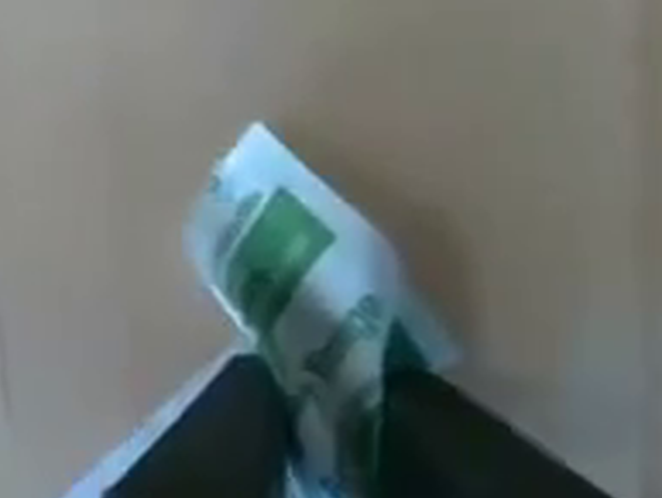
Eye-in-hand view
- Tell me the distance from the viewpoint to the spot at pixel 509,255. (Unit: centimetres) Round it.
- 9 cm.
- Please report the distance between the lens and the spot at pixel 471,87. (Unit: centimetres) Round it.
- 8 cm.
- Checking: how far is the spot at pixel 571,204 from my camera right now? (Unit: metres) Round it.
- 0.09 m.
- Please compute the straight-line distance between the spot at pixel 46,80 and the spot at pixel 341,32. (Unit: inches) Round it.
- 1 in.
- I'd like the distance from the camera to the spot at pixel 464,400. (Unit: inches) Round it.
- 4 in.
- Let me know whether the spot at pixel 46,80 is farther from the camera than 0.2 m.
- No.
